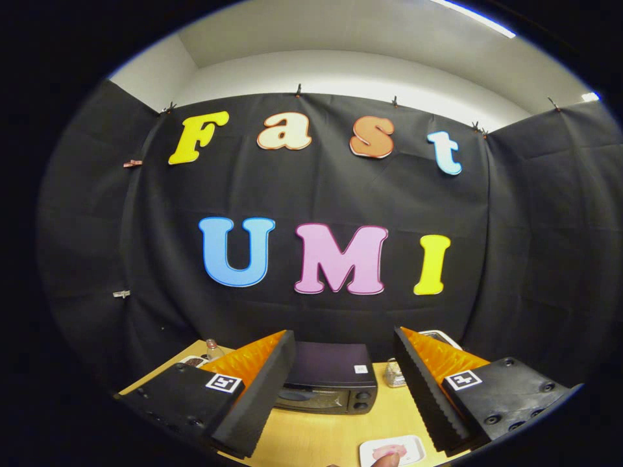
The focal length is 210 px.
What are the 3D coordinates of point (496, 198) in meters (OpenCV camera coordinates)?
(0.951, -0.226, 0.759)

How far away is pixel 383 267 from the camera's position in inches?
30.34

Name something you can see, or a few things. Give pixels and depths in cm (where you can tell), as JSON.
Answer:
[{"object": "small bottle", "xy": [213, 351]}, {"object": "small white plate", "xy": [412, 444]}, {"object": "toaster oven", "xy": [329, 379], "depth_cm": 43.1}, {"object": "pale wooden table", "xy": [321, 434]}]

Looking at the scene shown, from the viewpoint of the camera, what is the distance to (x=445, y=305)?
76.0 centimetres

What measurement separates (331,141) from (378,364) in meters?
1.121

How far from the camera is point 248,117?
79.3 centimetres

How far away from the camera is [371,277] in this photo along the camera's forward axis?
76.8cm

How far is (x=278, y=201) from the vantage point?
790 mm

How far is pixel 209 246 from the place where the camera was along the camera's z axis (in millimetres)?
788

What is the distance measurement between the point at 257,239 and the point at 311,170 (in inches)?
14.48

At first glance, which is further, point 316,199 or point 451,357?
point 316,199

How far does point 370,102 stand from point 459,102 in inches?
28.29

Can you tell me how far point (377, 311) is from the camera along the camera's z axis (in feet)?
2.515

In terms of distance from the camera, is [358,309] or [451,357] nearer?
[451,357]

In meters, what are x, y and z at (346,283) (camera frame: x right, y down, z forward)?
(0.132, 0.219, 0.776)

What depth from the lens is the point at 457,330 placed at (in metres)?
0.754

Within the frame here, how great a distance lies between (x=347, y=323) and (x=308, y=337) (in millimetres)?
179
